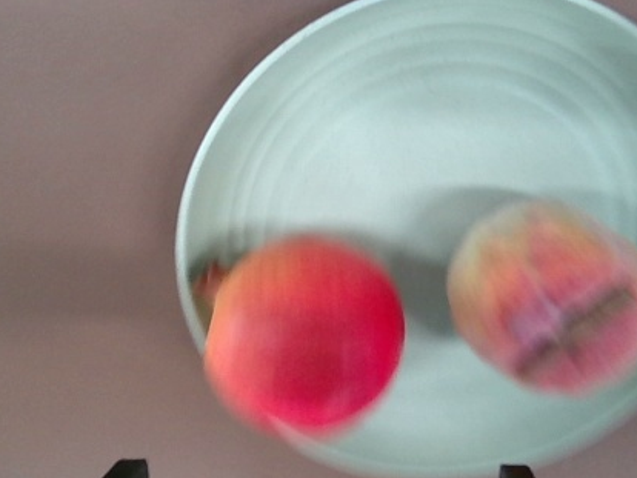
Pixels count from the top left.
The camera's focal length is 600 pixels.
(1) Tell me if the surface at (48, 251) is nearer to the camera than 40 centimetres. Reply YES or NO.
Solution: YES
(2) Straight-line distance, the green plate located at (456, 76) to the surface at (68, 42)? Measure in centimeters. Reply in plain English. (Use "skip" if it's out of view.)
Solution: It's about 15.1 centimetres.
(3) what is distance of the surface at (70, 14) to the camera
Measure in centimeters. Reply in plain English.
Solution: The camera is 23.6 centimetres from the surface at (70, 14).
